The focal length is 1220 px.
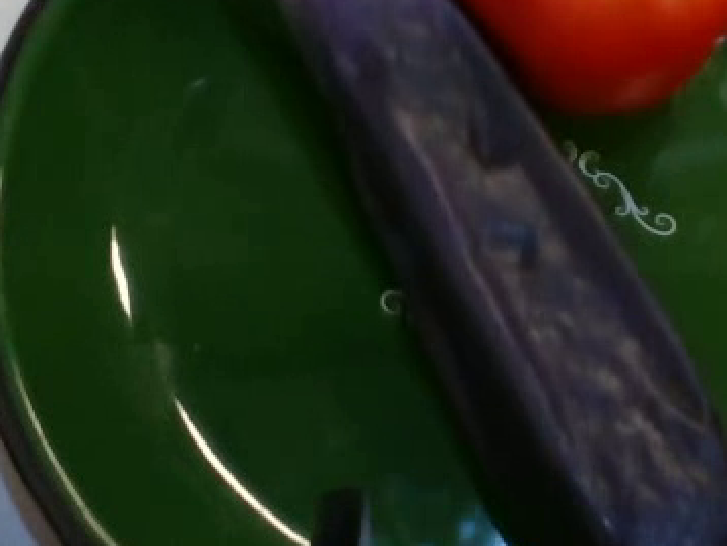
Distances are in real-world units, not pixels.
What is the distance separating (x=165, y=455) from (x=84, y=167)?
2.52 inches

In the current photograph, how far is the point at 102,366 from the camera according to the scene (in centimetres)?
25.3

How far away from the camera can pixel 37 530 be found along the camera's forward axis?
256 millimetres

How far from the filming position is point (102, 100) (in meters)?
0.27

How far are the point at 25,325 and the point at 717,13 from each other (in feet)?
0.50

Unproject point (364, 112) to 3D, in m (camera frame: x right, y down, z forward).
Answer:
(0.000, -0.033, 0.251)

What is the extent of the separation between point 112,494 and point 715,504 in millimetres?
112

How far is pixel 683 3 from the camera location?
0.25 m

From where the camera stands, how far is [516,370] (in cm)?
23.0

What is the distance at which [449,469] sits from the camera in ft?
0.85

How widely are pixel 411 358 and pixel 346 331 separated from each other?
0.02m

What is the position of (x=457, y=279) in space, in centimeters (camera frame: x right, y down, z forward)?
(1.8, 0.1, 23.7)

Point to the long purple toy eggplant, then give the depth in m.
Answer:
(533, 291), 0.232 m

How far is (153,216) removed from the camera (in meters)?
0.27

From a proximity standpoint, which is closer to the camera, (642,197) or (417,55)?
(417,55)

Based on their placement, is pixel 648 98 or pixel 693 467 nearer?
pixel 693 467

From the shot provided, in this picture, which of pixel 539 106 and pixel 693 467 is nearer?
pixel 693 467

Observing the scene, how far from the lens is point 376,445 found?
26.1cm
